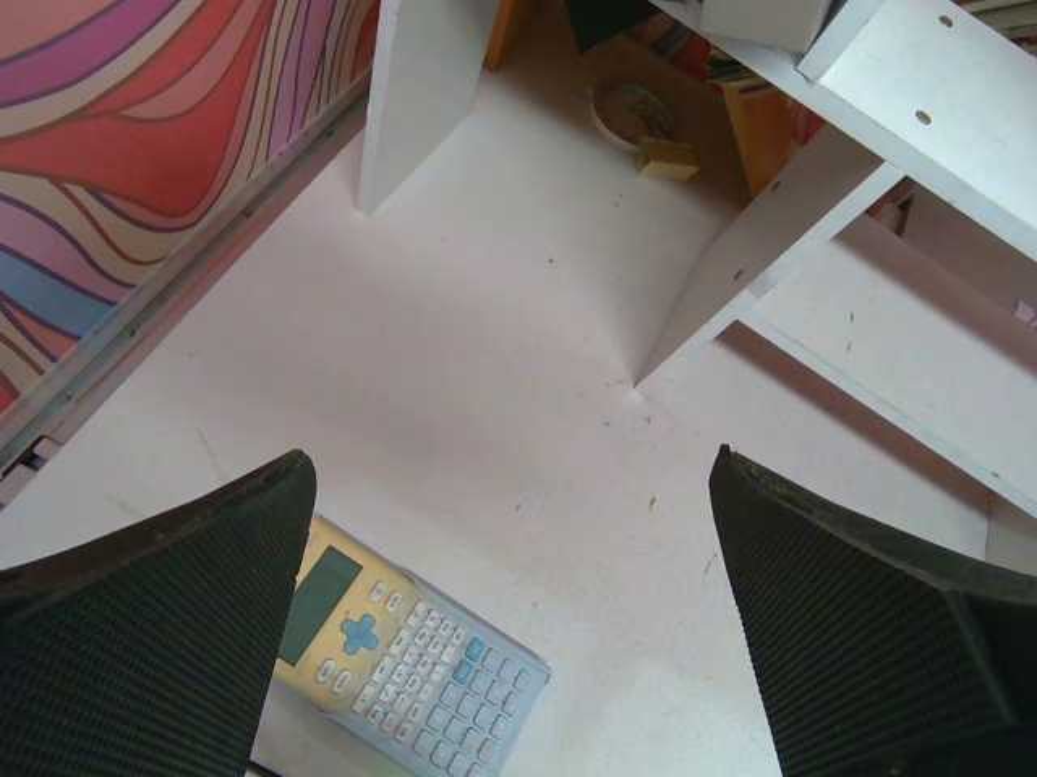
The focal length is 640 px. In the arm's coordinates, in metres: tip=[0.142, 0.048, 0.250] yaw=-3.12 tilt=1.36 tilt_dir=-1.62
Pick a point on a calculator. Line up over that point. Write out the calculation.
Calculator: at (409, 670)
Going straight down, the gripper lands at: (385, 603)
Error right in the image ≈ 0.015 m
Error up in the image ≈ -0.033 m
Image right, in the arm's axes = (cos(yaw), sin(yaw)) = (cos(-3.12), sin(-3.12)) = (-1.000, -0.022)
Image up, in the arm's axes = (-sin(yaw), cos(yaw)) = (0.022, -1.000)
Move = error right · image right + error up · image up = 0.015 · (-1.000, -0.022) + (-0.033) · (0.022, -1.000) = (-0.016, 0.033) m
Target = tip + move = (0.142, 0.048) + (-0.016, 0.033) = (0.126, 0.081) m
Length of the move = √((-0.016)² + 0.033²) = 0.037 m
Lined up before moving (within 0.02 m)? 0.037 ≥ 0.02, so no
